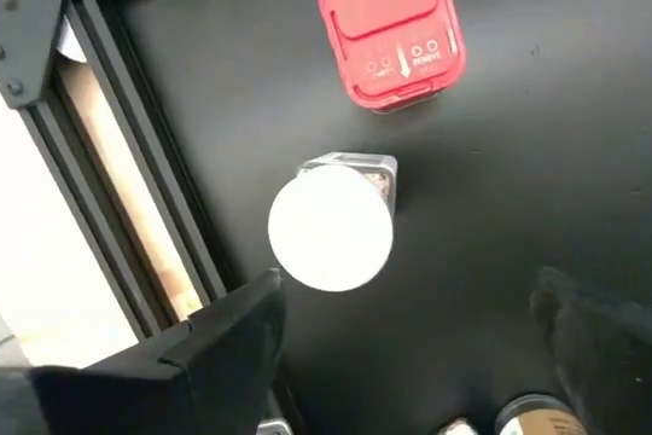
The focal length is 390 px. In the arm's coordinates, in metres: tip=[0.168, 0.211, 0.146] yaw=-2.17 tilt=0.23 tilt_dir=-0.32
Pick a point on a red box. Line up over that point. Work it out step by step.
Red box: pixel (391, 54)
Spot straight below the gripper: (404, 222)
Gap right in the picture ≈ -0.008 m
Gap up in the picture ≈ 0.081 m
Picture right, in the arm's axes = (cos(yaw), sin(yaw)) = (cos(-2.17), sin(-2.17)) = (-0.564, -0.826)
Picture up, in the arm's axes = (-sin(yaw), cos(yaw)) = (0.826, -0.564)
Move = gap right × picture right + gap up × picture up = -0.008 × (-0.564, -0.826) + 0.081 × (0.826, -0.564) = (0.071, -0.039) m
New position = tip + move = (0.168, 0.211) + (0.071, -0.039) = (0.239, 0.172) m
Distance to move = √(0.071² + (-0.039)²) = 0.081 m
Lined up to begin with (within 0.02 m)? 0.081 ≥ 0.02, so no
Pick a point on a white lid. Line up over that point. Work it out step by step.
White lid: pixel (331, 227)
Spot straight below the gripper: (404, 222)
Gap right in the picture ≈ -0.028 m
Gap up in the picture ≈ 0.012 m
Picture right, in the arm's axes = (cos(yaw), sin(yaw)) = (cos(-2.17), sin(-2.17)) = (-0.564, -0.826)
Picture up, in the arm's axes = (-sin(yaw), cos(yaw)) = (0.826, -0.564)
Move = gap right × picture right + gap up × picture up = -0.028 × (-0.564, -0.826) + 0.012 × (0.826, -0.564) = (0.026, 0.016) m
New position = tip + move = (0.168, 0.211) + (0.026, 0.016) = (0.194, 0.227) m
Distance to move = √(0.026² + 0.016²) = 0.031 m
Lined up to begin with (within 0.02 m)? 0.031 ≥ 0.02, so no
